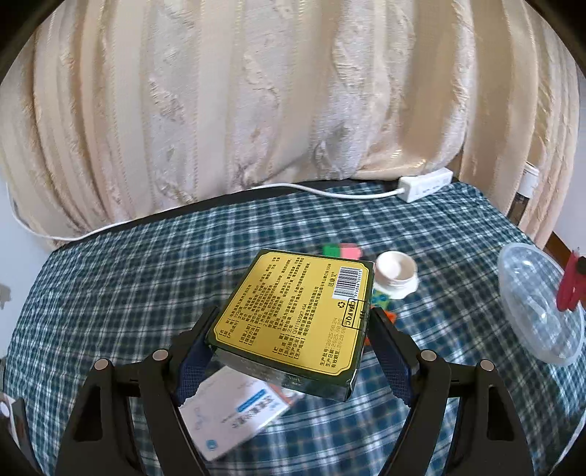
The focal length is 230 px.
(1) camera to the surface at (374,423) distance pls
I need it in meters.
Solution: Roughly 0.14 meters.
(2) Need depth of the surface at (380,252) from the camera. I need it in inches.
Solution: I'd estimate 12 inches.
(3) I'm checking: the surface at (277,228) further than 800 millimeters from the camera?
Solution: No.
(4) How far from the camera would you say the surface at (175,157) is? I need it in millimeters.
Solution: Roughly 362 millimeters.
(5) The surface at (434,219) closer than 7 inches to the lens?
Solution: No.
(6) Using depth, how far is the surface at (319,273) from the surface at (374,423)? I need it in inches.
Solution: Roughly 6 inches in a straight line.
